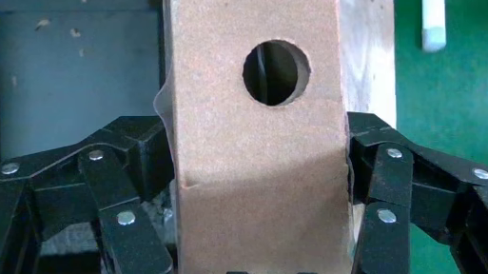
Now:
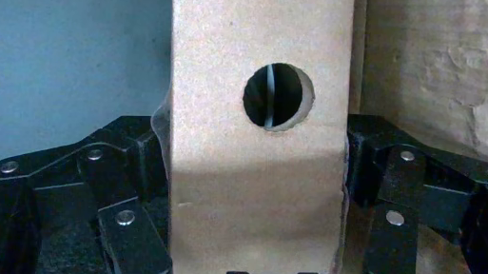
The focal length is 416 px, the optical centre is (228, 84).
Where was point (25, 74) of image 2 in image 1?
[67, 103]
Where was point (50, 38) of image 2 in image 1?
[82, 81]
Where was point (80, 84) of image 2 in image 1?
[99, 107]
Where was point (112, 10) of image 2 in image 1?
[117, 64]
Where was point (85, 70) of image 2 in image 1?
[101, 99]
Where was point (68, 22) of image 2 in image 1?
[92, 71]
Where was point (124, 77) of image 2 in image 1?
[124, 102]
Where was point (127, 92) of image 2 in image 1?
[127, 111]
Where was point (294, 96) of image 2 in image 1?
moved
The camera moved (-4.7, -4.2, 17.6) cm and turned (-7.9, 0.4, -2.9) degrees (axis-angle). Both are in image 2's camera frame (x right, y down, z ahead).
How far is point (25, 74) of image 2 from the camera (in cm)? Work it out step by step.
Match in image 1: (67, 103)
Lens distortion: small
With the camera's turn undone = (67, 103) rotated by (7.9, -0.4, 2.9) degrees = (64, 37)
Disparity in x = 64 - 25 = 39 px
Pixels from centre = 64 - 228 = -164 px
Depth = (focal length * move right - pixels from centre * move ahead) / disparity = (416 * (-4.7) - (-164) * 17.6) / 39 = (-1955.2 - (-2886.4)) / 39 = 931.2 / 39 = 23.9 cm
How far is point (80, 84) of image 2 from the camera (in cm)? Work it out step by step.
Match in image 1: (99, 107)
Lens distortion: small
With the camera's turn undone = (99, 107) rotated by (7.9, -0.4, 2.9) degrees = (96, 43)
Disparity in y = 43 - 84 = -41 px
Pixels from centre = 43 - 84 = -41 px
Depth = (focal length * move down - pixels from centre * move ahead) / disparity = (416 * (-4.2) - (-41) * 17.6) / (-41) = (-1747.2 - (-721.6)) / (-41) = -1025.6 / (-41) = 25.0 cm
